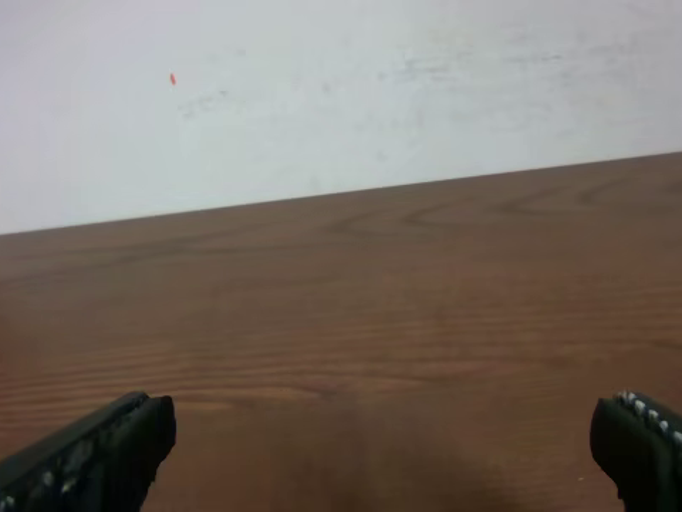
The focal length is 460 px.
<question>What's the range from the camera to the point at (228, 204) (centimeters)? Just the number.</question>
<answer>63.4</answer>
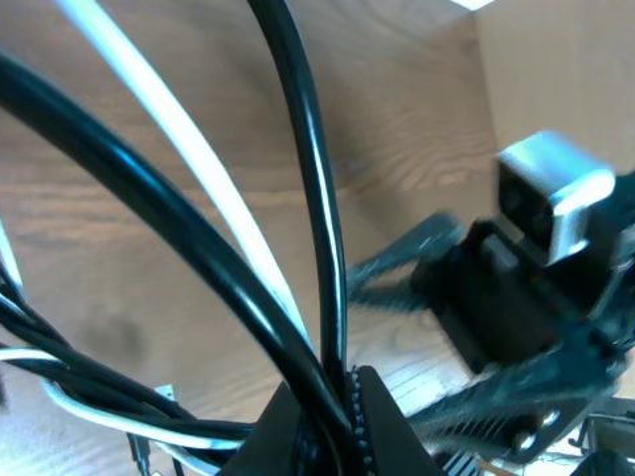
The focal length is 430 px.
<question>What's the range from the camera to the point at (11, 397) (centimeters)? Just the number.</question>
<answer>28.8</answer>
